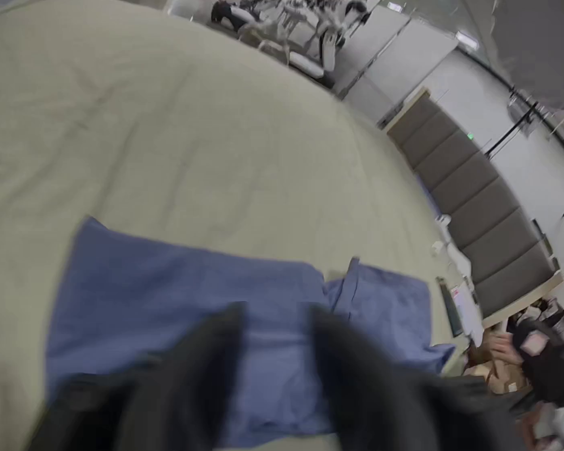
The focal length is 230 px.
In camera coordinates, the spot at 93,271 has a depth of 13.1 centimeters.
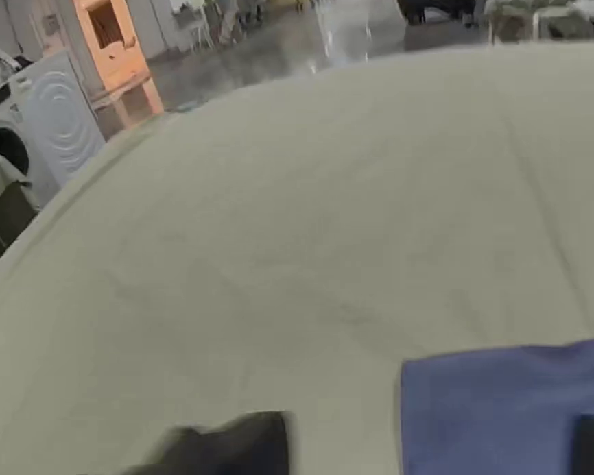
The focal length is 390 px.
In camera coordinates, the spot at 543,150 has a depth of 32.4 centimeters.
